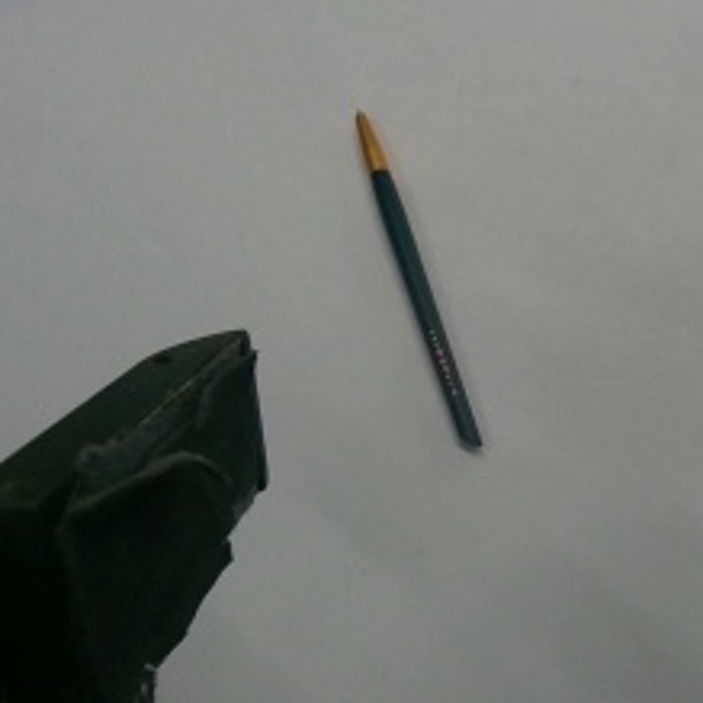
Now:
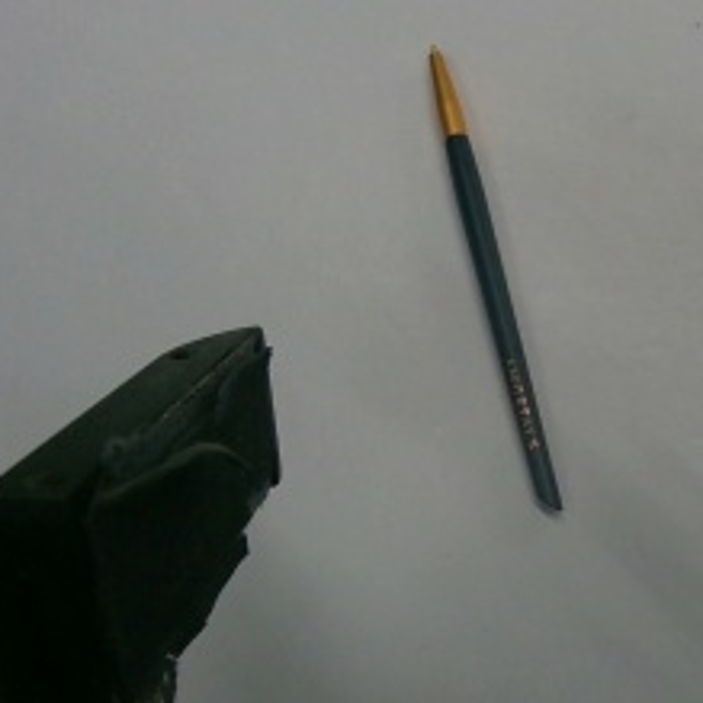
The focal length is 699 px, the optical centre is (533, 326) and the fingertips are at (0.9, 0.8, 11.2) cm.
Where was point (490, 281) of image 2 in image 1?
[411, 275]
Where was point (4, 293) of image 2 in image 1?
out of view
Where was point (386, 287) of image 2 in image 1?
[322, 290]
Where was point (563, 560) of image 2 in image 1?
[485, 487]
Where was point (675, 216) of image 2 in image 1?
[569, 217]
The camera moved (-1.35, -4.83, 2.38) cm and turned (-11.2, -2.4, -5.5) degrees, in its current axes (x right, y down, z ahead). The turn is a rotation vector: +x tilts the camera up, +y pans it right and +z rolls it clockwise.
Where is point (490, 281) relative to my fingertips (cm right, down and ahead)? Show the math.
In image 1: (411, 275)
Lens distortion: small
Without the rotation = (411, 275) rotated by (11.2, 2.4, 5.5) degrees = (449, 124)
Disparity in y = 124 - 281 = -157 px
Pixels from centre = 124 - 326 = -202 px
Depth = (focal length * move down - pixels from centre * move ahead) / disparity = (699 * (-4.83) - (-202) * 2.38) / (-157) = (-3376.17 - (-480.76)) / (-157) = -2895.41 / (-157) = 18.4 cm
Right of the camera = (x - centre x) * depth / focal length = (490 - 533) * 18.4 / 699 = -1.1 cm
Down from the camera = (y - centre y) * depth / focal length = (281 - 326) * 18.4 / 699 = -1.2 cm
From the fingertips = (right, down, depth) - fingertips = (-1.1, -1.2, 18.4) - (0.9, 0.8, 11.2) = (-2.0, -2.0, 7.2) cm
Between the fingers? no
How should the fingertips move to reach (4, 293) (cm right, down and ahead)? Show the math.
In image 1: out of view, so can't triangulate
Estimated depth ~ 19.5 cm
Right of the camera = (x - centre x) * depth / focal length = (4 - 533) * 19.5 / 699 = -14.8 cm
Down from the camera = (y - centre y) * depth / focal length = (293 - 326) * 19.5 / 699 = -0.9 cm
From the fingertips = (right, down, depth) - fingertips = (-14.8, -0.9, 19.5) - (0.9, 0.8, 11.2) = (-15.7, -1.7, 8.3) cm
Between the fingers? no
